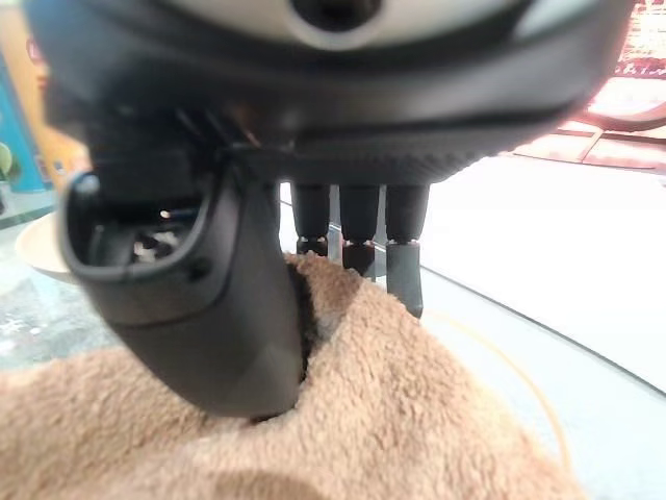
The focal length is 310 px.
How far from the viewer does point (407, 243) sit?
13.0 centimetres

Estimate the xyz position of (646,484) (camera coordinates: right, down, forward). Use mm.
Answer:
(131, 92, 124)

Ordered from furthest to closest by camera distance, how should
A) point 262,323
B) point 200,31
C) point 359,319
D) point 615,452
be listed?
point 615,452 → point 359,319 → point 262,323 → point 200,31

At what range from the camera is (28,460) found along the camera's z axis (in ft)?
0.266

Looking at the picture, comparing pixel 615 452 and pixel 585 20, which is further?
pixel 615 452

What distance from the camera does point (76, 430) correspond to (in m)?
0.087

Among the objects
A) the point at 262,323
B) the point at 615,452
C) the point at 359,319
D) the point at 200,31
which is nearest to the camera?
the point at 200,31

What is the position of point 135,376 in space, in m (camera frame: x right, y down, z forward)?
(-0.061, 0.036, 0.098)

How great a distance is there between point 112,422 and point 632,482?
0.646 feet

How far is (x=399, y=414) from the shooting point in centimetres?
8.5

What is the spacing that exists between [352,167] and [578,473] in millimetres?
163

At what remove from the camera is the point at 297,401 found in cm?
8.9

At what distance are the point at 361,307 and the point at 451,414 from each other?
37 millimetres

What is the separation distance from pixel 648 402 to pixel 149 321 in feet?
0.746

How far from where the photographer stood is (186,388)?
6.9 cm

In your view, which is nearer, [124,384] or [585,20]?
[585,20]

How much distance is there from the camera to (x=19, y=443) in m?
0.082

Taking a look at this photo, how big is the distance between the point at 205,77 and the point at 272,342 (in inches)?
2.04

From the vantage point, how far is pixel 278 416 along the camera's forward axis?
0.291 feet

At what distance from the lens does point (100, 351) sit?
3.92 inches

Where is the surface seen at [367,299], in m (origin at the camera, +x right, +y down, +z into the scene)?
(0.011, 0.012, 0.096)

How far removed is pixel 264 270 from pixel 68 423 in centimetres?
7.6
